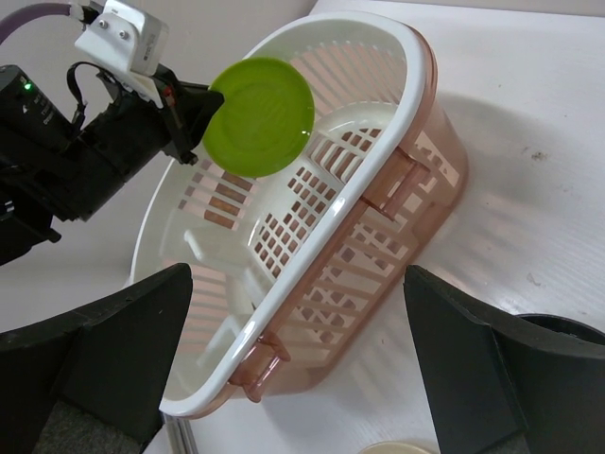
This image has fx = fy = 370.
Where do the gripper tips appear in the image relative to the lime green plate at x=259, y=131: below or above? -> Below
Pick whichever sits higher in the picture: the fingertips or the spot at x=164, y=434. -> The fingertips
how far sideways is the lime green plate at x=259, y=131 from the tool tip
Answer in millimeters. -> 62 mm left
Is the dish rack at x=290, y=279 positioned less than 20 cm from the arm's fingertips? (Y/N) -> Y
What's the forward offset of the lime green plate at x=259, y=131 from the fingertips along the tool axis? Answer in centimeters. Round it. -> Approx. 31 cm
